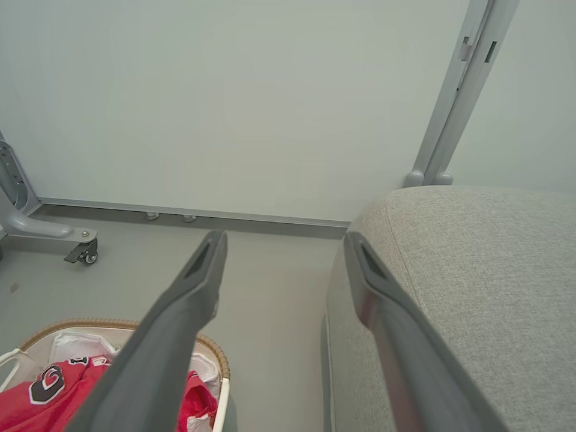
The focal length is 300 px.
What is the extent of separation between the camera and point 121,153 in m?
0.675

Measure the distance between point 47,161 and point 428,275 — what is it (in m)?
0.857

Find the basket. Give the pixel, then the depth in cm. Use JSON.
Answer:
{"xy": [70, 325], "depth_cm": 40.7}

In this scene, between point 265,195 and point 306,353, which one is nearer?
point 306,353

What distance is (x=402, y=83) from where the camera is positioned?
1.891 ft

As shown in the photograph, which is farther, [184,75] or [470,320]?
[184,75]

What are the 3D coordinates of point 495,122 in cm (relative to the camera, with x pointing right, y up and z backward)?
(42.6, 19.3, -61.2)

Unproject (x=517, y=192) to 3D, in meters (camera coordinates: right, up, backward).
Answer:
(0.305, 0.031, -0.398)

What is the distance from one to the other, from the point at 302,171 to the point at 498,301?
0.501 metres

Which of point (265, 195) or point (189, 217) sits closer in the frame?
point (265, 195)

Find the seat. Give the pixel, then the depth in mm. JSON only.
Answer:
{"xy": [509, 288], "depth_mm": 255}

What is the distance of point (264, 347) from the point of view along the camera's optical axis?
22.10 inches

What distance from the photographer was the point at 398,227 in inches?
13.80

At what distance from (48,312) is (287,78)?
2.254 feet

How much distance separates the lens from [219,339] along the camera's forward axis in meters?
0.567

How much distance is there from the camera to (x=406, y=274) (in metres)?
0.298

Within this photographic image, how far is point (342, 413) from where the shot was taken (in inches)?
12.92

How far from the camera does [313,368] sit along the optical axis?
1.770ft

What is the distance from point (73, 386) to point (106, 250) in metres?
0.471
